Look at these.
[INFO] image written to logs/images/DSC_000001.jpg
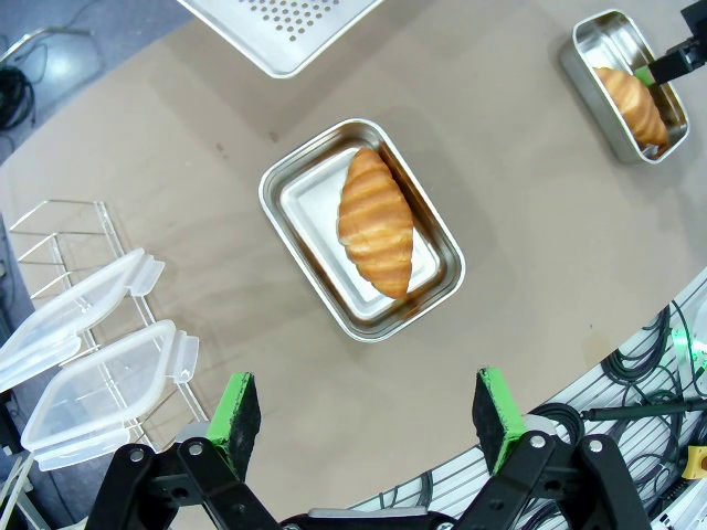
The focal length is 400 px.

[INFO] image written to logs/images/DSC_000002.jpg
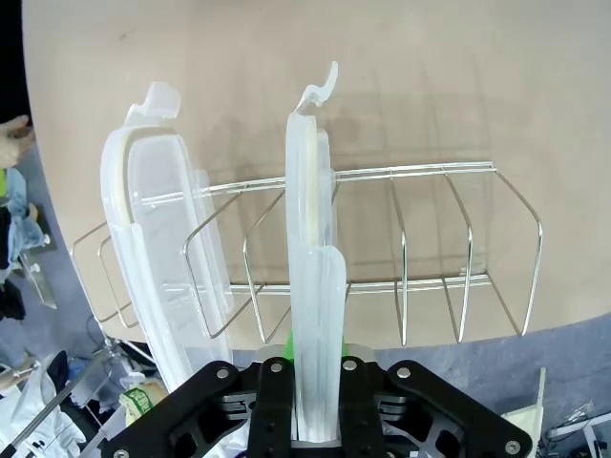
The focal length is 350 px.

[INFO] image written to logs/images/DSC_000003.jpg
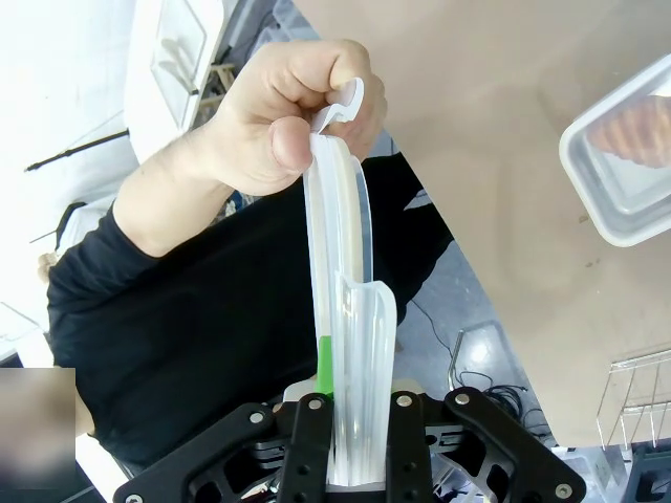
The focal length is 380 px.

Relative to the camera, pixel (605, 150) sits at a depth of 311 millimetres.
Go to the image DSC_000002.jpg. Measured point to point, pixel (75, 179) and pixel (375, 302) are 324 millimetres apart.
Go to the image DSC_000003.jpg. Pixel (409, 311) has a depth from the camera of 2015 millimetres.
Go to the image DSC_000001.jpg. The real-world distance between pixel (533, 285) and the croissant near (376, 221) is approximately 196 millimetres.
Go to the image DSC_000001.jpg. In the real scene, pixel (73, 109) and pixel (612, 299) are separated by 702 millimetres, point to point.
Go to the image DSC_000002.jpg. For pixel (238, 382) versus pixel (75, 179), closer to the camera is pixel (238, 382).
